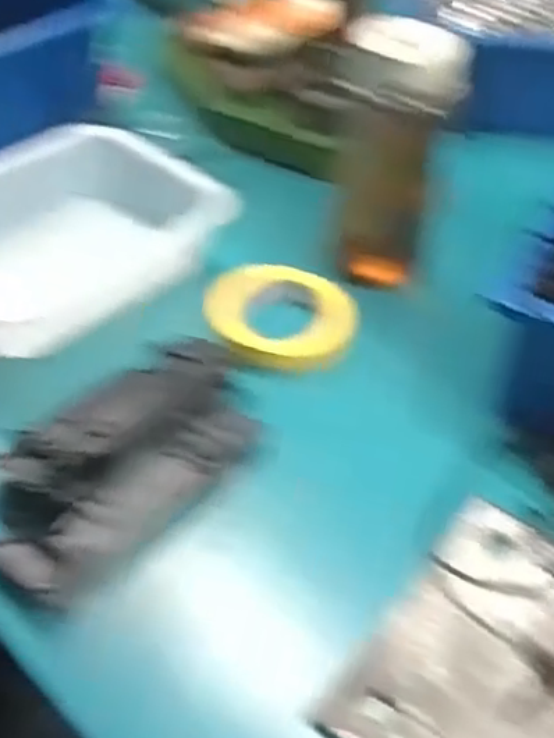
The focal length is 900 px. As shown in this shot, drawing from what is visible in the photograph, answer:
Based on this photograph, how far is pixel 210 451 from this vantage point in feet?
1.95

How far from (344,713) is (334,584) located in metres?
0.08

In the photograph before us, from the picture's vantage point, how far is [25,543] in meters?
0.53

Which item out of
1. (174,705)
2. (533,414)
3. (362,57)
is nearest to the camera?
(174,705)

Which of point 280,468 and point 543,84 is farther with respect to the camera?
point 543,84

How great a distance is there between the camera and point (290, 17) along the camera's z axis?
0.92m

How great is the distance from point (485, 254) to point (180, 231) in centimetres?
25.7

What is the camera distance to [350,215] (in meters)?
0.74

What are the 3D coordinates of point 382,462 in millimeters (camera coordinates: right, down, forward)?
(71, 64, 604)

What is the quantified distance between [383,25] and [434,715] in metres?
0.48

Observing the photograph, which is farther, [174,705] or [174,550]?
[174,550]

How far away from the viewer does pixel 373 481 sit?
596mm

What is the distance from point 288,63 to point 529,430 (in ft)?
1.66

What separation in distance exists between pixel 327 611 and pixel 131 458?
0.518 feet

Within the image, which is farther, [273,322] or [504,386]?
[273,322]

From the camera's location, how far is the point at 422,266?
758 millimetres

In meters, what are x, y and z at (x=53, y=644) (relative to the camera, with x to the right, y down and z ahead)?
(-0.126, 0.155, 0.500)

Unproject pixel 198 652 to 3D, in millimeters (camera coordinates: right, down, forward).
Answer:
(-46, 166, 518)

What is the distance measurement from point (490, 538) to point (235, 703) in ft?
0.63

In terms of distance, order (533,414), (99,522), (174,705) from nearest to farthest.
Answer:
(174,705) → (99,522) → (533,414)

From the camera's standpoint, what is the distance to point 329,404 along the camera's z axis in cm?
63.3

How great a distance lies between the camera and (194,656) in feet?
1.69

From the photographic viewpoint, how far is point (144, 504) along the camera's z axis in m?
0.56
